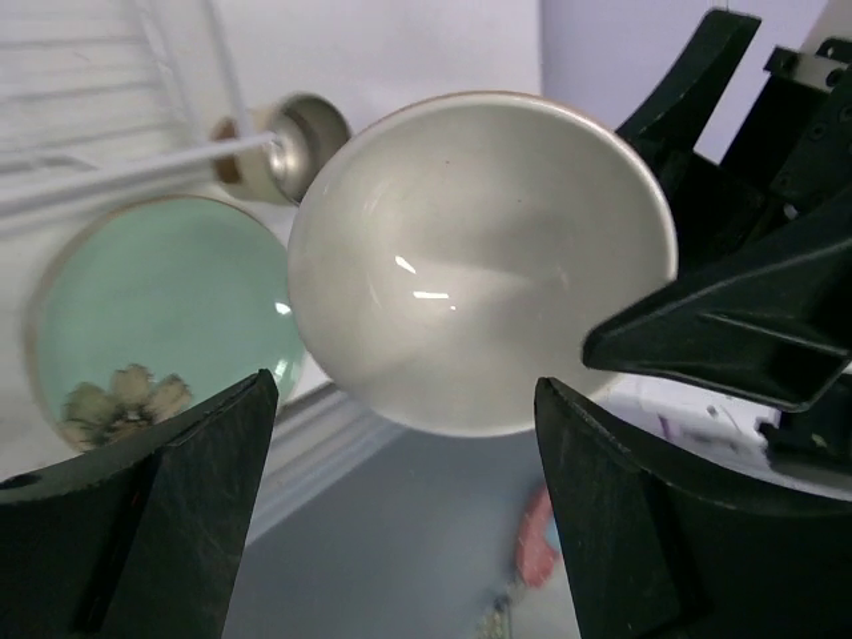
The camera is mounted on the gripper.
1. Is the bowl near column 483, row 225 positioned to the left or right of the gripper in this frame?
right
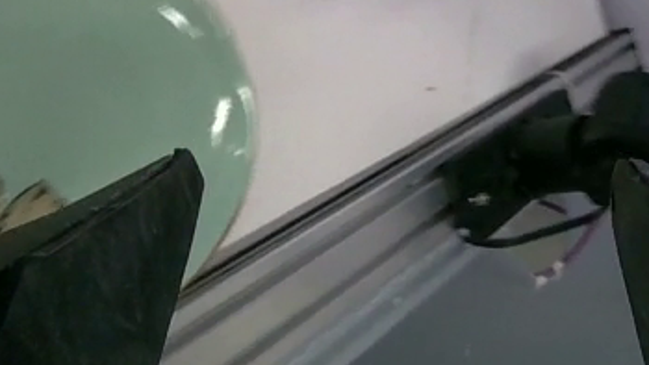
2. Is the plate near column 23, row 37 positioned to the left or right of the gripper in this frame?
left
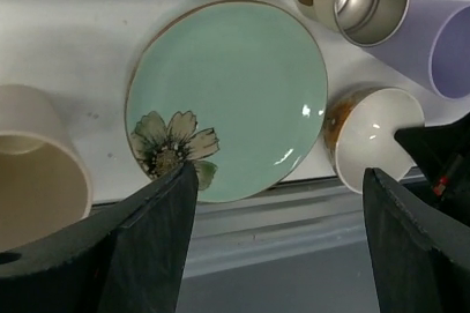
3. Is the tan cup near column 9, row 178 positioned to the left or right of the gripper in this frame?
left
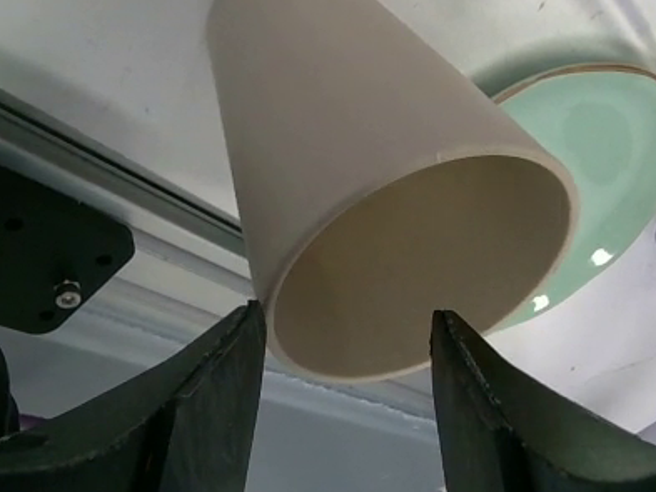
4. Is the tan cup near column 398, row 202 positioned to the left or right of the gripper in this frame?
right
